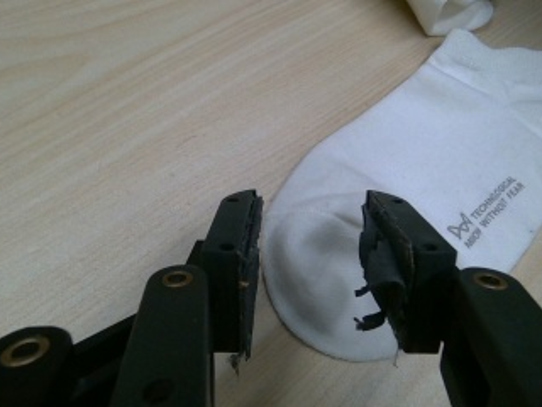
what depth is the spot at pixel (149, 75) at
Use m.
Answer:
about 0.153 m
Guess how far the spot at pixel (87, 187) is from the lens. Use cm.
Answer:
about 12.6 cm
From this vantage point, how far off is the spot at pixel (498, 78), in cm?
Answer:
about 17.0 cm
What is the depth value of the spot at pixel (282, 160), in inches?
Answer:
about 5.6 in
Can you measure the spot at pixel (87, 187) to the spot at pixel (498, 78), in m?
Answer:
about 0.184 m
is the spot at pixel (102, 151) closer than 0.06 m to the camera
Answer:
no
